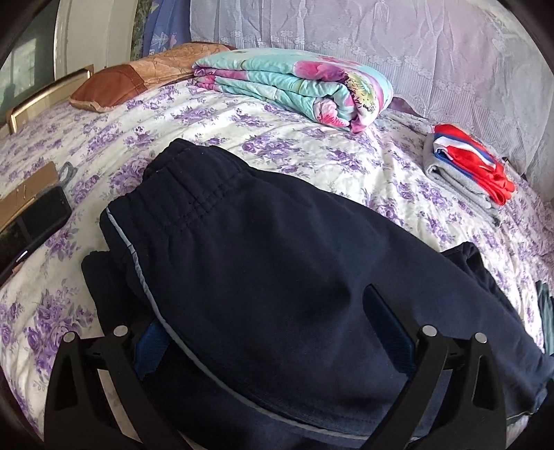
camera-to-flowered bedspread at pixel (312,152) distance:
9.8 inches
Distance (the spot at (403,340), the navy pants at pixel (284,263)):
2.8 inches
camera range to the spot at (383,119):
18.7 inches
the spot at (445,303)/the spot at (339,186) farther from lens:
the spot at (339,186)
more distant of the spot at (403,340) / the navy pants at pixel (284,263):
the navy pants at pixel (284,263)
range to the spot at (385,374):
3.6 inches
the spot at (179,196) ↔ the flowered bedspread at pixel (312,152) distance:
7.1 inches
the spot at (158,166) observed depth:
5.0 inches
